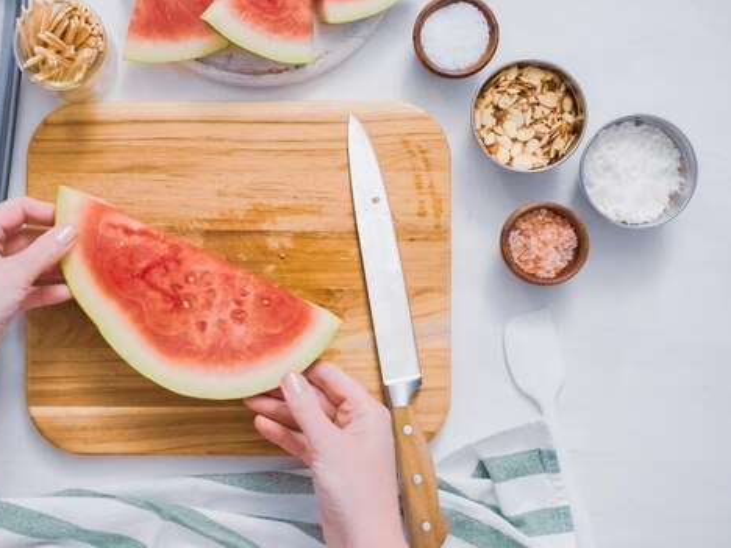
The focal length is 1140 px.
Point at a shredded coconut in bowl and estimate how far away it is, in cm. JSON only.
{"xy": [633, 172], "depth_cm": 89.0}
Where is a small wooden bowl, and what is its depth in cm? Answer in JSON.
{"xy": [578, 250], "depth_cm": 88.5}
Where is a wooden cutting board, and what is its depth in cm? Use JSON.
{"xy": [247, 224], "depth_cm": 90.7}
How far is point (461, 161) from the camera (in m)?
0.926
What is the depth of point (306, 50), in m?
0.894
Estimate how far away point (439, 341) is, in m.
0.902
